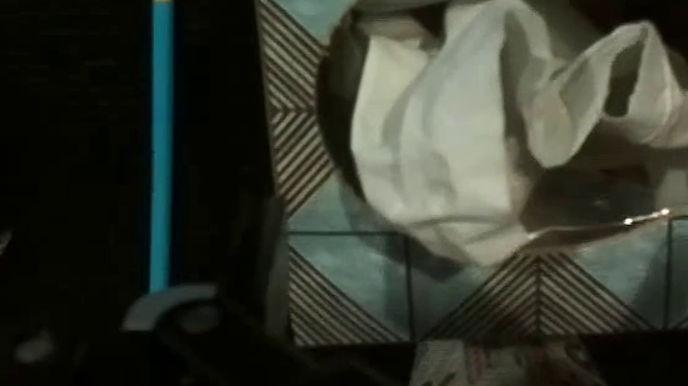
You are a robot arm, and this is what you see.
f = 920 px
Operator: How much is the distance from the blue pencil located at (x=160, y=135) to the point at (x=41, y=262)?
Robot: around 7.1cm
Operator: Tell me how far into the scene the blue pencil located at (x=160, y=135) sits, measured from the camera.
Robot: around 32.9cm
Operator: depth from camera for the white tissue located at (x=435, y=135)
Robot: around 16.0cm
